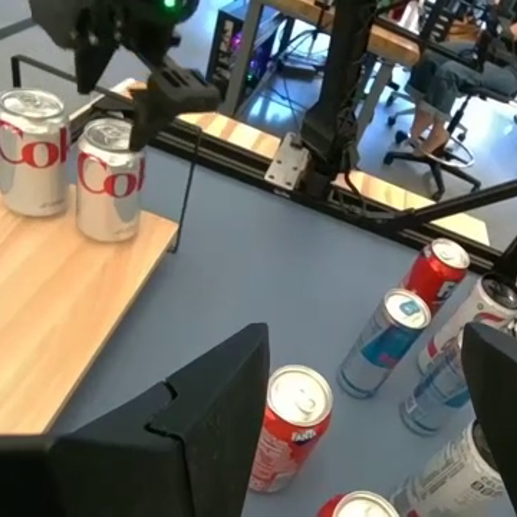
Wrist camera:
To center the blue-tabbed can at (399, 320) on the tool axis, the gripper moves 6.6 centimetres to the right and 15.9 centimetres down.
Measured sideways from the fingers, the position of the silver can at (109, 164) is 22.7 centimetres to the left.
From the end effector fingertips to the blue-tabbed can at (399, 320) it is 36.8 centimetres.
